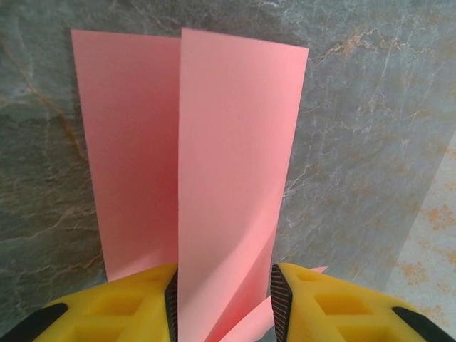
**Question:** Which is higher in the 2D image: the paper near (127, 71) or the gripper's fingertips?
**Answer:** the paper near (127, 71)

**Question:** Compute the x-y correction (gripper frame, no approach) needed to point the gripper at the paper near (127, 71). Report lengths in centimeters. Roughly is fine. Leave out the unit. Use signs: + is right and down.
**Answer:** (-3, -6)

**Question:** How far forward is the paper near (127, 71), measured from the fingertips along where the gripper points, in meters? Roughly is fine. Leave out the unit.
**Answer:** 0.01

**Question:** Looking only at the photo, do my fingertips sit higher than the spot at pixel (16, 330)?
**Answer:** yes

